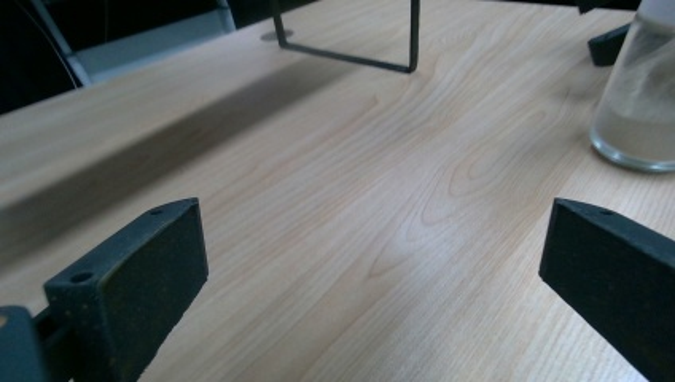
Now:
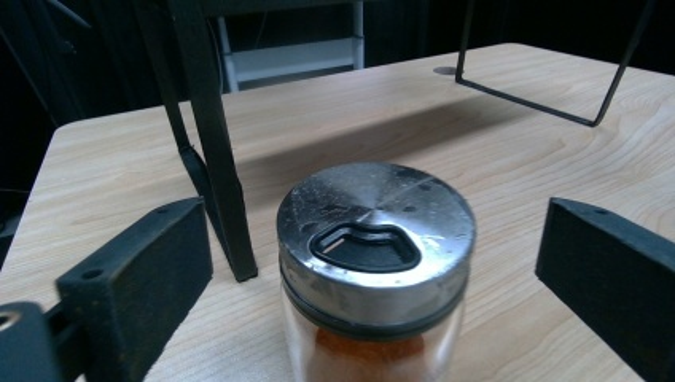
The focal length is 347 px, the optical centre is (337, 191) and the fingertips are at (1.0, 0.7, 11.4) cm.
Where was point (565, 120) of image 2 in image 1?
[385, 70]
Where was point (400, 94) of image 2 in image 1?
[214, 76]
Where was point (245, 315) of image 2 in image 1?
out of view
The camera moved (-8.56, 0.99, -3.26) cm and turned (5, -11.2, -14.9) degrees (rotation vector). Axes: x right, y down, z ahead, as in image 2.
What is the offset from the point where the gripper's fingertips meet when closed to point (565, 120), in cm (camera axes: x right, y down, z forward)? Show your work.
Same point in image 1: (385, 70)
Lens distortion: small
With the camera's turn undone = (385, 70) rotated by (-5, 11.2, 14.9) degrees = (481, 123)
Disparity in x = 481 - 565 = -84 px
Pixels from centre = 481 - 337 = 144 px
Depth = (focal length * move right - pixels from centre * move ahead) / disparity = (347 * (-8.56) - 144 * (-3.26)) / (-84) = (-2970.32 - (-469.44)) / (-84) = -2500.88 / (-84) = 29.8 cm
Right of the camera: about 19.8 cm
Down from the camera: about -6.2 cm
Offset = (right, down, depth) - fingertips = (19.8, -6.2, 29.8) - (1.0, 0.7, 11.4) = (18.8, -6.9, 18.4) cm
Would the fingertips close on that exact spot? no
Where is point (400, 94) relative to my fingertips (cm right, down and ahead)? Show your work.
Same point in image 1: (214, 76)
Lens distortion: small
With the camera's turn undone = (214, 76) rotated by (-5, 11.2, 14.9) degrees = (315, 95)
Disparity in x = 315 - 400 = -85 px
Pixels from centre = 315 - 337 = -22 px
Depth = (focal length * move right - pixels from centre * move ahead) / disparity = (347 * (-8.56) - (-22) * (-3.26)) / (-85) = (-2970.32 - 71.72) / (-85) = -3042.04 / (-85) = 35.8 cm
Right of the camera = (x - centre x) * depth / focal length = (400 - 337) * 35.8 / 347 = 6.5 cm
Down from the camera = (y - centre y) * depth / focal length = (94 - 191) * 35.8 / 347 = -10.0 cm
Offset = (right, down, depth) - fingertips = (6.5, -10.0, 35.8) - (1.0, 0.7, 11.4) = (5.5, -10.7, 24.4) cm
Would the fingertips close on that exact spot? no
